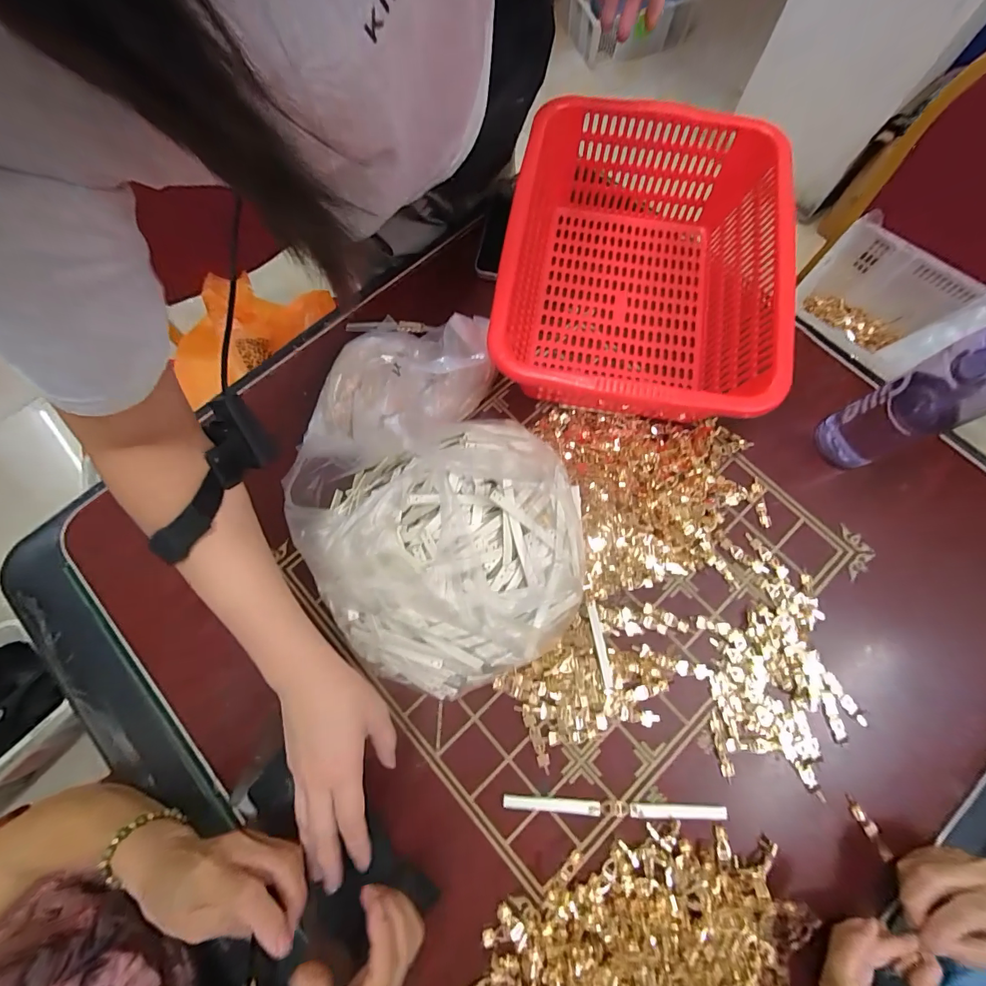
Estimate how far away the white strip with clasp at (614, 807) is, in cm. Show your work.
Edge pixels: (502, 803), (727, 815)
Real size ~ 22.5 cm
Apparent size = sqrt((727 - 502)**2 + (815 - 803)**2) = 225 px
Focal length ~ 430 px
Distance from the camera = focal length * real size / apparent size = 430 * 22.5 / 225 = 43.0 cm
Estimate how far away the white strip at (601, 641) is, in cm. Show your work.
Edge pixels: (591, 600), (610, 691)
Real size ~ 10.0 cm
Apparent size = sqrt((610 - 591)**2 + (691 - 600)**2) = 93 px
Distance from the camera = focal length * real size / apparent size = 430 * 10.0 / 93 = 46.2 cm
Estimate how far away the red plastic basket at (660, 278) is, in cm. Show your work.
Edge pixels: (648, 100), (648, 417)
Real size ~ 38.5 cm
Apparent size = 417 - 100 = 317 px
Distance from the camera = focal length * real size / apparent size = 430 * 38.5 / 317 = 52.2 cm
